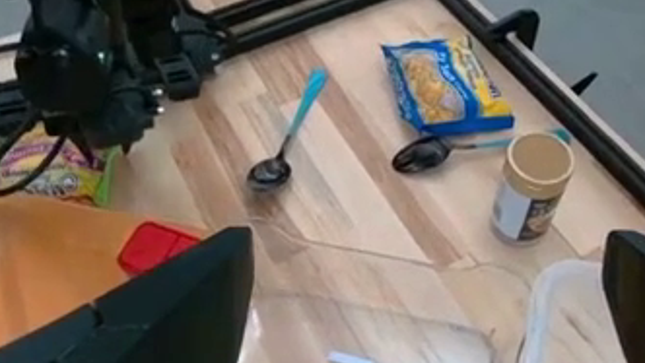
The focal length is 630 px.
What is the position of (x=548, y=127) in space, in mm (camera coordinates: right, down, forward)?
(257, -62, 698)

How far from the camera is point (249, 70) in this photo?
78.1 cm

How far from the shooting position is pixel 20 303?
616 millimetres

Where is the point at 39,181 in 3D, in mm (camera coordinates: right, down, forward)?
(-279, -1, 651)

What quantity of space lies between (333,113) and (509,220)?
0.25 meters

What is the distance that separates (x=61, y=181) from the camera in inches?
25.47

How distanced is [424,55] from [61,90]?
1.338 feet

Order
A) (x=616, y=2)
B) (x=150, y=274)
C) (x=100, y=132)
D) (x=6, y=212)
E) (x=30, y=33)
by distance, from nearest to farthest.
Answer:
(x=150, y=274)
(x=30, y=33)
(x=100, y=132)
(x=6, y=212)
(x=616, y=2)

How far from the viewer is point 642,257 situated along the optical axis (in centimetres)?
9.1

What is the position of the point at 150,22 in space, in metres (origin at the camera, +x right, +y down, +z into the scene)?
(-0.189, -0.177, 0.709)

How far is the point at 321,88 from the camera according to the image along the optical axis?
2.490 ft

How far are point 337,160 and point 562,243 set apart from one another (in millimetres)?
250

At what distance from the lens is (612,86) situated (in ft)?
6.33

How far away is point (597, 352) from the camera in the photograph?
0.55 metres

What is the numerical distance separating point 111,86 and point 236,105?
0.23m

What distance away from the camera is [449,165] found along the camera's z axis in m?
0.68

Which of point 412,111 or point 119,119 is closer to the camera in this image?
point 119,119

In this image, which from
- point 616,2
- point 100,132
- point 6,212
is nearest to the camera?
point 100,132

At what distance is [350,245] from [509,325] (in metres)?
0.17

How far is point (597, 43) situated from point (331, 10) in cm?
154.8

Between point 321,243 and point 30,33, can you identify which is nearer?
point 30,33

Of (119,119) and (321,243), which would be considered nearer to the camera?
(119,119)

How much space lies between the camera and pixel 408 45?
742mm
